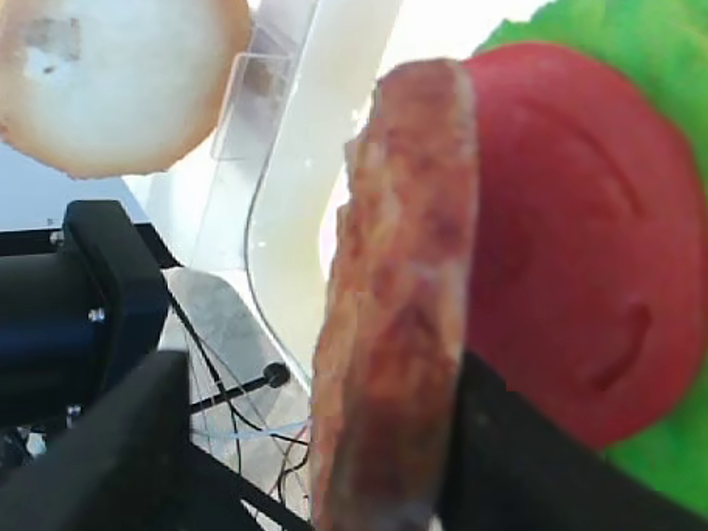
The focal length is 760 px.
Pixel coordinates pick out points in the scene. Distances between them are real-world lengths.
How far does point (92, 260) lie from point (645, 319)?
34.4 centimetres

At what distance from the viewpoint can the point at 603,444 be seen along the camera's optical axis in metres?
0.147

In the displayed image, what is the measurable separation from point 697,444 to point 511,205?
5.5cm

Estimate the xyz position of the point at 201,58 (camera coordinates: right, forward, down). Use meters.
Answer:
(-0.055, 0.268, -0.074)

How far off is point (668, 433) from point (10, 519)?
117 mm

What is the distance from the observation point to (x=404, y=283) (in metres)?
0.105

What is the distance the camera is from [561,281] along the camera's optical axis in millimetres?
150

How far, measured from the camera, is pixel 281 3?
10.51 inches

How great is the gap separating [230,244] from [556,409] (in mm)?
167

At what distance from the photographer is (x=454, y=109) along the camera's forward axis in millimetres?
114

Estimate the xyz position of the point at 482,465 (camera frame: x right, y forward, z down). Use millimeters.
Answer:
(17, 101, 26)

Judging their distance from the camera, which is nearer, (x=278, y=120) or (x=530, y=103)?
(x=530, y=103)

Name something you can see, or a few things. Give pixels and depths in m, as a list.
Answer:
- patty (392, 314): 0.105 m
- tomato slice (589, 242): 0.145 m

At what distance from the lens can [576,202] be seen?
0.146m

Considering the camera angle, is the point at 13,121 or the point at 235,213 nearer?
the point at 13,121

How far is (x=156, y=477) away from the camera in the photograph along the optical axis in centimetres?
10.7

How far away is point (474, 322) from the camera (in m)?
0.168

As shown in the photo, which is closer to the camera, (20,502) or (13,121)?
(20,502)
